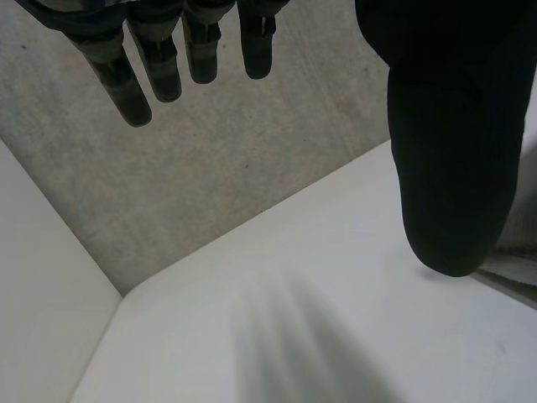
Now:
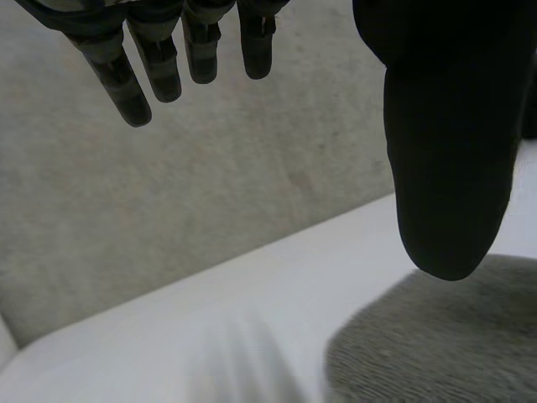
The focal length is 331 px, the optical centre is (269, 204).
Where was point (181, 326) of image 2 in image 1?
[264, 252]
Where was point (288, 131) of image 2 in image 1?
[330, 59]
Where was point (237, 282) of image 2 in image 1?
[305, 211]
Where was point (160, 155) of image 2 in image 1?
[210, 104]
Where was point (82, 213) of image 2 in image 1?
[150, 171]
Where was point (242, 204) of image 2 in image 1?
[294, 140]
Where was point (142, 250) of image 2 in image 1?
[208, 198]
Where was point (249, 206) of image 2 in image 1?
[302, 142]
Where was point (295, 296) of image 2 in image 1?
[368, 211]
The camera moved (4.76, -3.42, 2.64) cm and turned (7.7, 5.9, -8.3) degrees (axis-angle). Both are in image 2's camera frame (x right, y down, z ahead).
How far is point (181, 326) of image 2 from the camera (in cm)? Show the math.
In image 1: (264, 252)
Lens distortion: small
Corrected for the turn = (264, 252) rotated by (-7.7, -5.9, 8.3) degrees = (219, 295)
Disparity in x = 219 - 181 = 38 px
Pixels from centre = 219 - 269 = -50 px
Depth = (focal length * move right - pixels from centre * move ahead) / disparity = (331 * 4.76 - (-50) * 2.64) / 38 = (1575.56 - (-132)) / 38 = 1707.56 / 38 = 44.9 cm
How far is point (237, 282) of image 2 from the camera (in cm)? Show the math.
In image 1: (305, 211)
Lens distortion: small
Corrected for the turn = (305, 211) rotated by (-7.7, -5.9, 8.3) degrees = (266, 258)
Disparity in x = 266 - 237 = 29 px
Pixels from centre = 266 - 269 = -3 px
Depth = (focal length * move right - pixels from centre * move ahead) / disparity = (331 * 4.76 - (-3) * 2.64) / 29 = (1575.56 - (-7.92)) / 29 = 1583.48 / 29 = 54.6 cm
